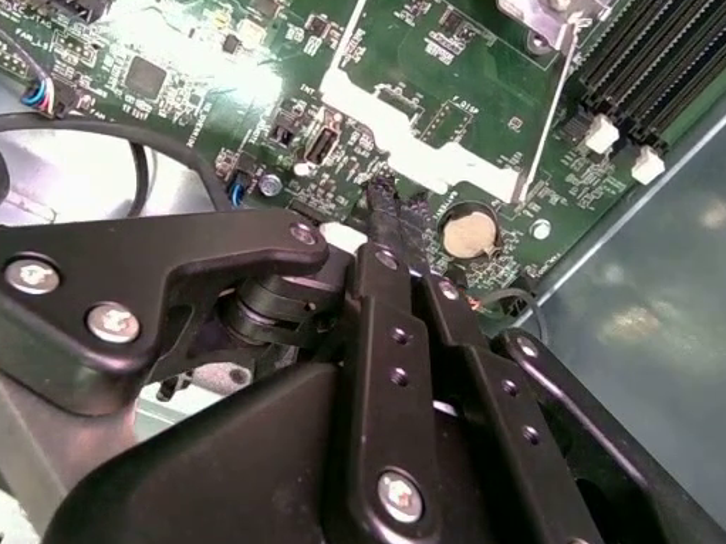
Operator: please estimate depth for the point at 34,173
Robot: 20.7 centimeters
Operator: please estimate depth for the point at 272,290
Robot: 10.7 centimeters
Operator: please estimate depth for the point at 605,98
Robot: 17.9 centimeters
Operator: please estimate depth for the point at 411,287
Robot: 12.8 centimeters
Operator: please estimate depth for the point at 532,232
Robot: 21.3 centimeters
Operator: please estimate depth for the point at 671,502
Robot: 9.2 centimeters
